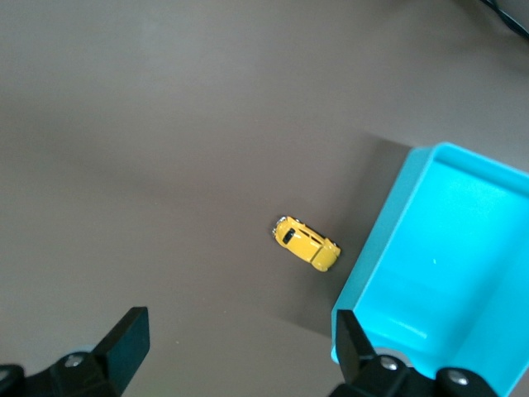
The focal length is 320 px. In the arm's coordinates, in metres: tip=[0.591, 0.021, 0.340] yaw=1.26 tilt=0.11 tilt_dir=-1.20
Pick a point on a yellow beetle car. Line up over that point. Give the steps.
Yellow beetle car: pixel (307, 242)
Going straight down, the gripper lands at: (276, 197)
Error right in the picture ≈ 0.046 m
Error up in the picture ≈ -0.063 m
Picture right, in the arm's axes = (cos(yaw), sin(yaw)) = (cos(1.26), sin(1.26)) = (0.306, 0.952)
Picture up, in the arm's axes = (-sin(yaw), cos(yaw)) = (-0.952, 0.306)
Move = error right × picture right + error up × picture up = 0.046 × (0.306, 0.952) + (-0.063) × (-0.952, 0.306) = (0.074, 0.025) m
Goal = tip + move = (0.591, 0.021) + (0.074, 0.025) = (0.665, 0.046) m
Distance to move = √(0.074² + 0.025²) = 0.078 m
Lined up before moving (within 0.02 m)? 0.078 ≥ 0.02, so no
